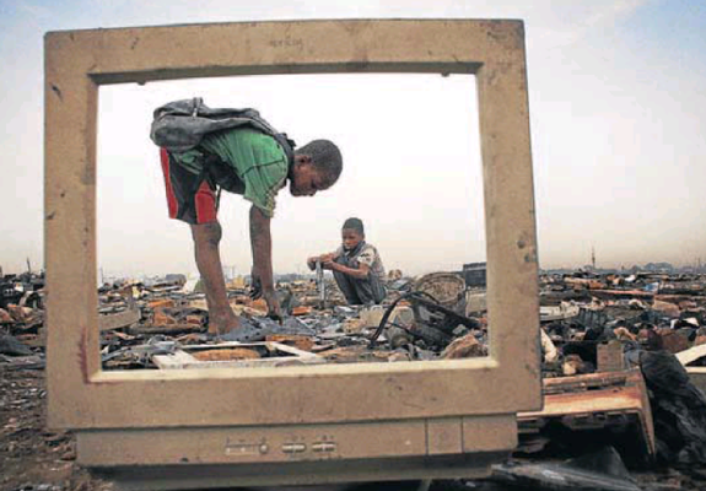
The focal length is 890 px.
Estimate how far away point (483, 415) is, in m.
2.343
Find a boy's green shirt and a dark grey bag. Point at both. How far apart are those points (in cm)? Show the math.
Boy's green shirt: at (246, 162), depth ≈ 340.6 cm
Dark grey bag: at (203, 122), depth ≈ 345.3 cm
Difference in the image plane ≈ 23.8 cm
Depth difference = 345.3 - 340.6 = 4.7 cm
Distance = √(difference in the image plane² + depth difference²) = √(23.8² + 4.7²) = 24.3 cm
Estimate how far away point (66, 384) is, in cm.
232.1
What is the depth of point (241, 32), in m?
2.357
